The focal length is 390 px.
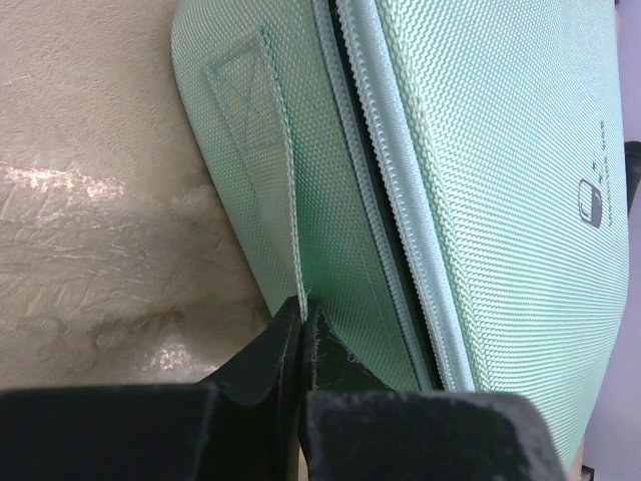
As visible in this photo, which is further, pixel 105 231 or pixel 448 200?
pixel 105 231

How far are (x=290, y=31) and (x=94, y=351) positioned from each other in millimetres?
124

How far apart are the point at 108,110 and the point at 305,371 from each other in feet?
0.384

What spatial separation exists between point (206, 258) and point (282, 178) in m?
0.063

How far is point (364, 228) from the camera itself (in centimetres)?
10.9

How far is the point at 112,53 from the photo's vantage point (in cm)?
13.6

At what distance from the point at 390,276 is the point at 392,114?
1.72 inches

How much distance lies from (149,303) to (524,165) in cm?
14.4

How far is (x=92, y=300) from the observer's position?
0.136 meters

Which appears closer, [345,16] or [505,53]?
[345,16]

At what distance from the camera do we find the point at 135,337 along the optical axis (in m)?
0.147

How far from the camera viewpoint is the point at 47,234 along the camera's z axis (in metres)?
0.127

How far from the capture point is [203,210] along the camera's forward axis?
0.162 metres

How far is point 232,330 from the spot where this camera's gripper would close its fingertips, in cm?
4.5

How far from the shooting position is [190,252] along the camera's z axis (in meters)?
0.160

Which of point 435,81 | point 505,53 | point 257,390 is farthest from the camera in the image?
point 505,53

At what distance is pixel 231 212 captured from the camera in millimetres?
158

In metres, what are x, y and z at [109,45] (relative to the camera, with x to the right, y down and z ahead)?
(-0.076, -0.070, 0.136)

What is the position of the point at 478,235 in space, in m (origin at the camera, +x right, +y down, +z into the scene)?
(0.043, -0.002, 0.111)

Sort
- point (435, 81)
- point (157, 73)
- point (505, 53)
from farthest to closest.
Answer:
point (157, 73) > point (505, 53) > point (435, 81)

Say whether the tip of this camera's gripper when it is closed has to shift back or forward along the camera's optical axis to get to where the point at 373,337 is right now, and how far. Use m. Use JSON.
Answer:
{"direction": "back", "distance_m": 0.022}

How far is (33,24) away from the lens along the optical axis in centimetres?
12.2

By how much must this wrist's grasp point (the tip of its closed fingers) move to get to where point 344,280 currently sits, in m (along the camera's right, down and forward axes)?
(0.014, -0.013, -0.025)

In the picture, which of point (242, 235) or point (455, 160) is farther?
point (242, 235)

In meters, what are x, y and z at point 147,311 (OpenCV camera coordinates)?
(-0.069, 0.026, 0.149)

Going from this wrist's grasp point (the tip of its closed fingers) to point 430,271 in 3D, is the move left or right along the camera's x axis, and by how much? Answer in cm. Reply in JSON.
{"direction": "right", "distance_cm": 3.5}
